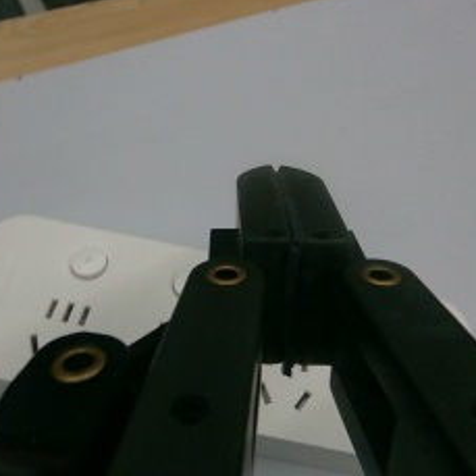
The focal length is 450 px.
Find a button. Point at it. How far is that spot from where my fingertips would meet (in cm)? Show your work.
Where the fingertips would meet: pixel (283, 234), depth ≈ 11.2 cm
Button: pixel (88, 262), depth ≈ 18.1 cm
Forward = object depth − fingertip depth = 18.1 − 11.2 = 6.9 cm
Right of the fingertips ≈ -7.2 cm
Down from the fingertips ≈ 1.3 cm
Distance = √(forward² + right² + down²) = √(6.9² + (-7.2)² + 1.3²) = 10.1 cm
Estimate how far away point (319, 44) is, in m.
0.354
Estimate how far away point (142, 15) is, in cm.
37.9
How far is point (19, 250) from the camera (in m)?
0.184
